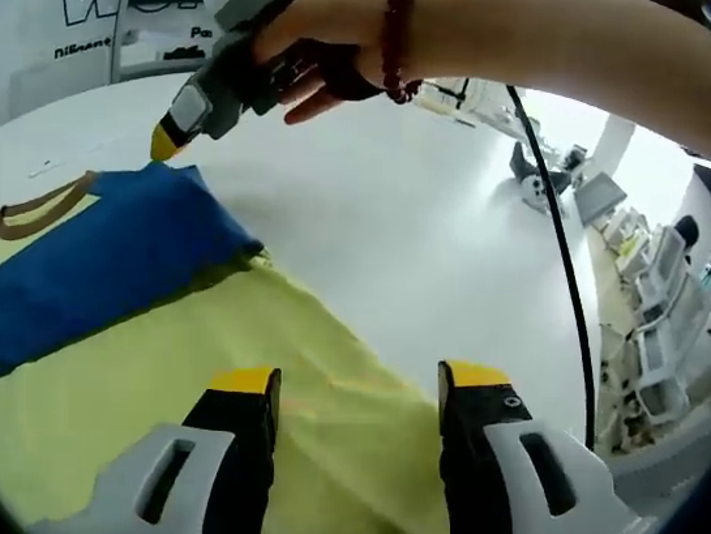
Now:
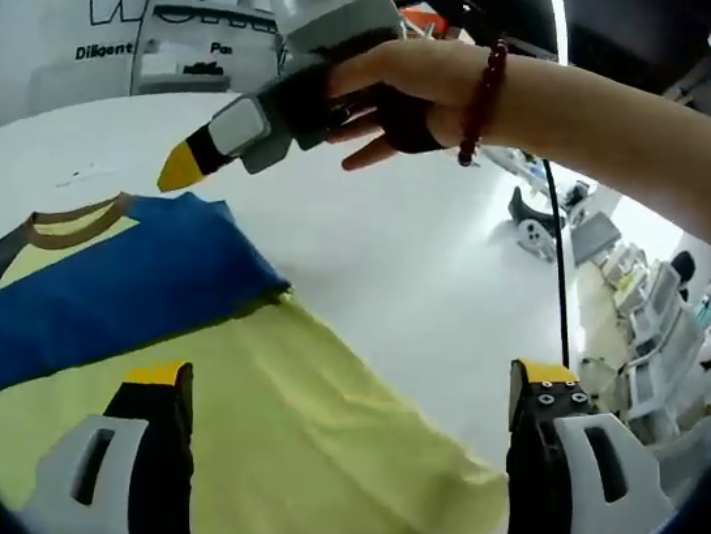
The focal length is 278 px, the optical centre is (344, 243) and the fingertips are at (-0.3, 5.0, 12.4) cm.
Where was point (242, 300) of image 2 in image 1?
[208, 266]
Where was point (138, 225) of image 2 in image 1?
[100, 200]
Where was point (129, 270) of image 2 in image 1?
[88, 248]
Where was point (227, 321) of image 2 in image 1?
[194, 293]
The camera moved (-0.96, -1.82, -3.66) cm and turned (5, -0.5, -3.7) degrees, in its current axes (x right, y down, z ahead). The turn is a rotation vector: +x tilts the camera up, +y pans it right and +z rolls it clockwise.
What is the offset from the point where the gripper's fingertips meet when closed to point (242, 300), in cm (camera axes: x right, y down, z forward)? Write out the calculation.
Match in image 1: (208, 266)
Lens distortion: too large to triangulate
Estimated depth ≈ 19.1 cm
Right of the camera ≈ -7.5 cm
Down from the camera ≈ 4.2 cm
From the fingertips = (right, down, depth) - fingertips = (-7.5, 4.2, 19.1) - (-0.3, 5.0, 12.4) = (-7.2, -0.8, 6.7) cm
Between the fingers? no
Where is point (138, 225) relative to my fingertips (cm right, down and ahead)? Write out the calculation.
Match in image 1: (100, 200)
Lens distortion: too large to triangulate
Estimated depth ≈ 20.8 cm
Right of the camera ≈ -19.3 cm
Down from the camera ≈ -1.7 cm
From the fingertips = (right, down, depth) - fingertips = (-19.3, -1.7, 20.8) - (-0.3, 5.0, 12.4) = (-19.0, -6.7, 8.4) cm
Between the fingers? no
